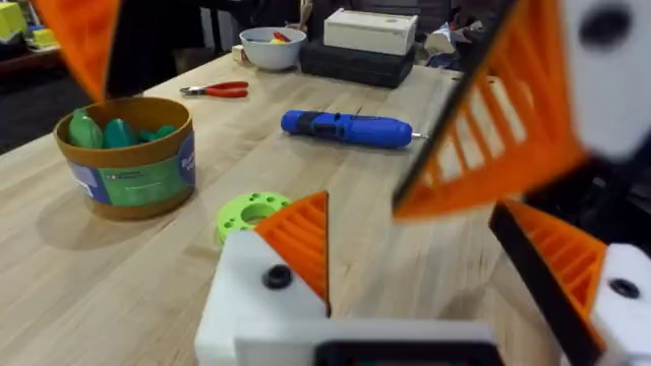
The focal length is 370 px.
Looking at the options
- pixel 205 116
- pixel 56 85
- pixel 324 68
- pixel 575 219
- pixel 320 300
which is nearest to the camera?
pixel 320 300

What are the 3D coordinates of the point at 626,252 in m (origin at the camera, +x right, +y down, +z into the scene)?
(0.126, 0.027, 0.153)

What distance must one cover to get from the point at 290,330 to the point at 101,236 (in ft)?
1.303

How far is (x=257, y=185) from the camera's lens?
49.0 centimetres

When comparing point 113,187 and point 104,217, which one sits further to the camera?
point 104,217

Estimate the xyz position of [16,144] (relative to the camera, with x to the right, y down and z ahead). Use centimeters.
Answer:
(-188.8, -25.9, 228.4)

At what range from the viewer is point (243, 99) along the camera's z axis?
2.379 ft

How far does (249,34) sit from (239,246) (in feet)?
2.818

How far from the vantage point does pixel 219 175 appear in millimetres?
506

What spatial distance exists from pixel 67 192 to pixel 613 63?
54.0 centimetres

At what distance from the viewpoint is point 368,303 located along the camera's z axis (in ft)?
1.123

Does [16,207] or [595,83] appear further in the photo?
[16,207]

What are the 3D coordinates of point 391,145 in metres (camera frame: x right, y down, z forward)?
(0.105, -0.063, 0.567)

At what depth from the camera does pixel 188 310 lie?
33.0 centimetres

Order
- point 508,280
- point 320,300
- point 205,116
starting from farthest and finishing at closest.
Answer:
point 205,116
point 508,280
point 320,300

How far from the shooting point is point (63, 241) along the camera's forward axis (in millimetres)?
395

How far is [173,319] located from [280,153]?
0.976 ft

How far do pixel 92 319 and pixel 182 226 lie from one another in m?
0.129

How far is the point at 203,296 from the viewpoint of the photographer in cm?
34.3

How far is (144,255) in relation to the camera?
1.253ft

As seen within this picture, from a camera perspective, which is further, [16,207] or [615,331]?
[16,207]

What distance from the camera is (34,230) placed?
40.7cm

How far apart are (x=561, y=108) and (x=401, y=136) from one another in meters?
0.438
